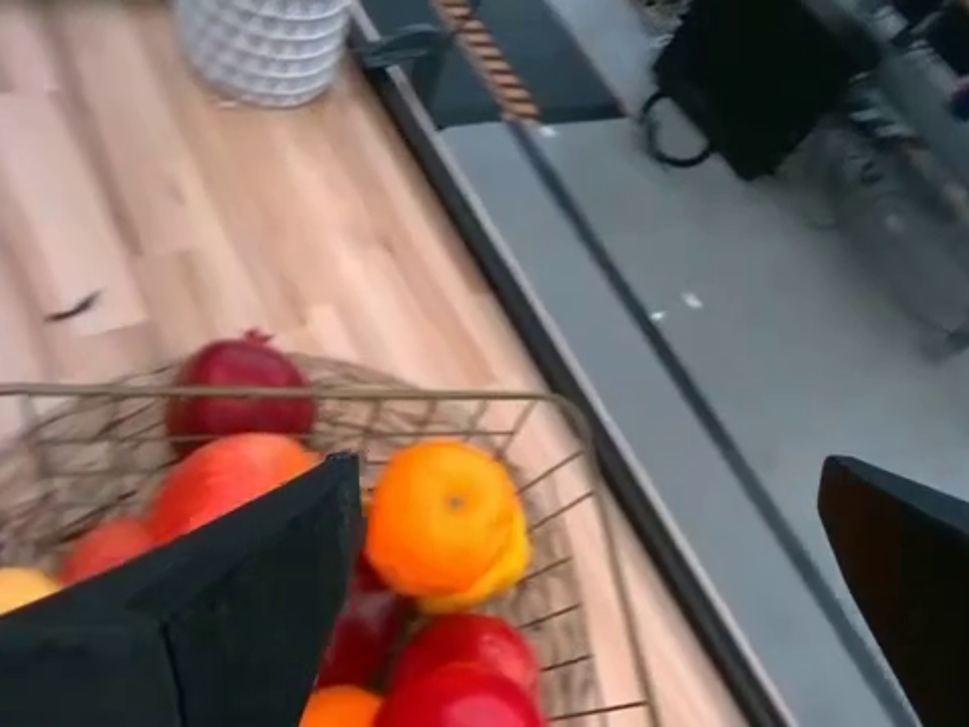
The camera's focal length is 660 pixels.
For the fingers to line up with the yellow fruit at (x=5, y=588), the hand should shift 0.209m left.
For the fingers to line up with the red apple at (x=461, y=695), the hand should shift 0.043m left.
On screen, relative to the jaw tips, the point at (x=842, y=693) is lower.
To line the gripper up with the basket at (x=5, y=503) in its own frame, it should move 0.288m left and 0.129m down.
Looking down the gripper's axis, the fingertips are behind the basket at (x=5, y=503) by 0.194m.
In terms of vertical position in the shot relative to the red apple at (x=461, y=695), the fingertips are further up.
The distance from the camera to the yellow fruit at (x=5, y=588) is 0.241m.
